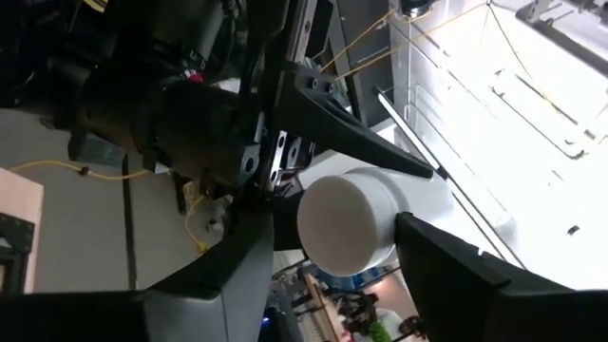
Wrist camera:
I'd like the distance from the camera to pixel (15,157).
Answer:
118.3 cm.
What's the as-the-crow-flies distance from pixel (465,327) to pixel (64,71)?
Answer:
19.4 cm.
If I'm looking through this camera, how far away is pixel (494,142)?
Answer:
365.5 cm.
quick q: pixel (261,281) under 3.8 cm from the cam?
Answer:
No.
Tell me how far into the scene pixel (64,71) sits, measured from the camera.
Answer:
15.0 cm.
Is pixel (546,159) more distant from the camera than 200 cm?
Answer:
Yes.
